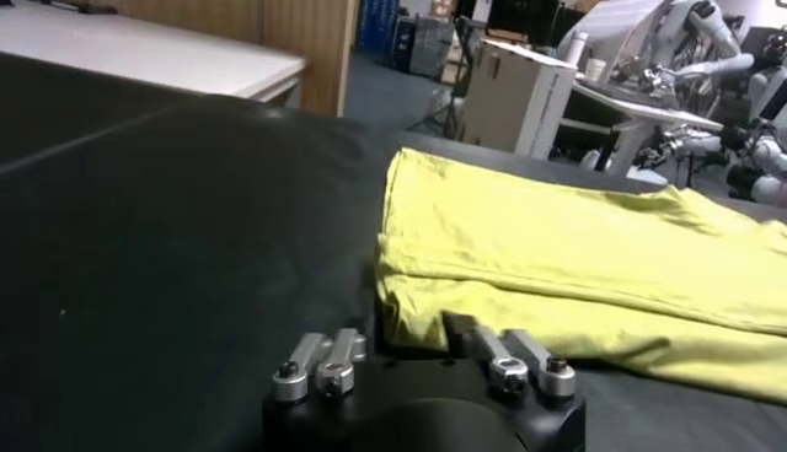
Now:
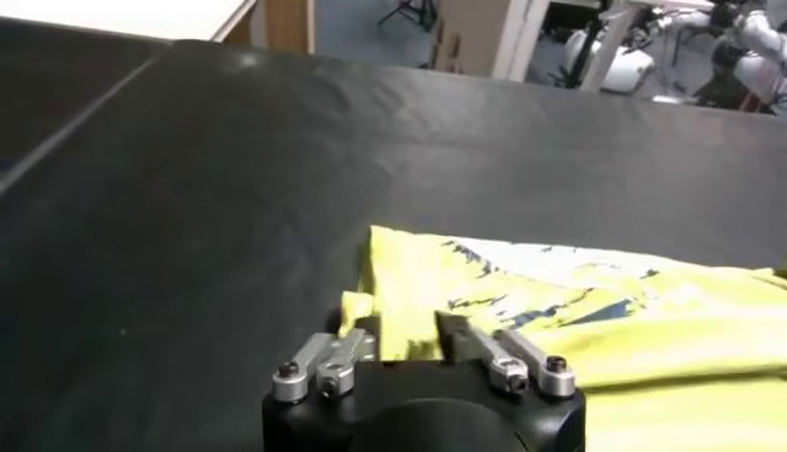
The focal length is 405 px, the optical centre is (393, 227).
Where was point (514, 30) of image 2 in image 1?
[532, 131]
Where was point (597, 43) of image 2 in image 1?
[610, 161]
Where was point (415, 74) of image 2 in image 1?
[433, 140]
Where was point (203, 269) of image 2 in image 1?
[173, 273]
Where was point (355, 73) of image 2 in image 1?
[375, 134]
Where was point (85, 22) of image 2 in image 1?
[133, 76]
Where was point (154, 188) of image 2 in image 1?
[147, 197]
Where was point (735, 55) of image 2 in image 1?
[752, 175]
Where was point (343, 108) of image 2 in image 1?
[358, 158]
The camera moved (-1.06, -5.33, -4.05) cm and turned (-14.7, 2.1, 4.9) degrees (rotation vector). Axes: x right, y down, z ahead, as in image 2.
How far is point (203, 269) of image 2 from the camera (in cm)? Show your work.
In image 1: (173, 273)
Lens distortion: small
Without the rotation = (173, 273) rotated by (14.7, -2.1, -4.9) degrees = (154, 188)
Shift in y = 188 - 269 = -81 px
Pixels from centre = 188 - 227 = -39 px
Depth = (focal length * move down - pixels from centre * move ahead) / shift = (405 * (-5.33) - (-39) * (-4.05)) / (-81) = (-2158.65 - 157.95) / (-81) = -2316.6 / (-81) = 28.6 cm
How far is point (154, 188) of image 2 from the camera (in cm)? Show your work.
In image 1: (147, 197)
Lens distortion: small
Without the rotation = (147, 197) rotated by (14.7, -2.1, -4.9) degrees = (107, 110)
Shift in y = 110 - 188 = -78 px
Pixels from centre = 110 - 227 = -117 px
Depth = (focal length * move down - pixels from centre * move ahead) / shift = (405 * (-5.33) - (-117) * (-4.05)) / (-78) = (-2158.65 - 473.85) / (-78) = -2632.5 / (-78) = 33.8 cm
